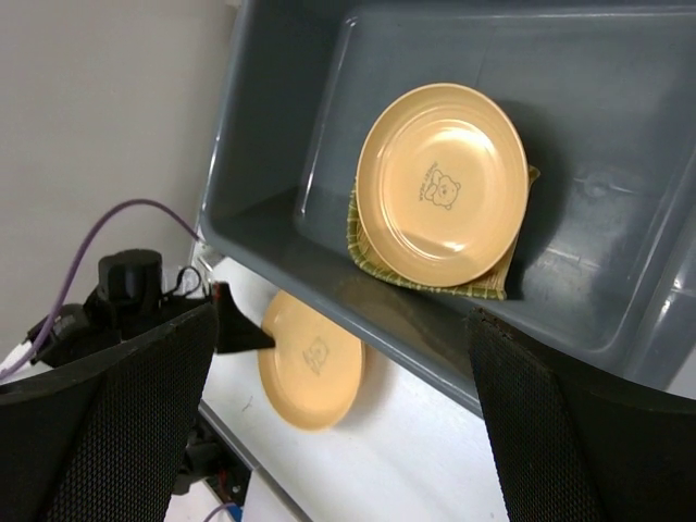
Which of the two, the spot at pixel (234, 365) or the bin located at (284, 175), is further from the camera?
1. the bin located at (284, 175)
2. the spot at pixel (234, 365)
2
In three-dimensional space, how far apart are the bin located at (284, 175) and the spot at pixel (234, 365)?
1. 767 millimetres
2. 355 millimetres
2
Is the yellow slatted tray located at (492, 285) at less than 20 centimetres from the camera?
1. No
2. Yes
1
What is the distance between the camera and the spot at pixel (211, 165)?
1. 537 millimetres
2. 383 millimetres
1
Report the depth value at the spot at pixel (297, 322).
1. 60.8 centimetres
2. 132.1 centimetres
1
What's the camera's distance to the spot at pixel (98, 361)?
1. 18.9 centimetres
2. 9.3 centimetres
2
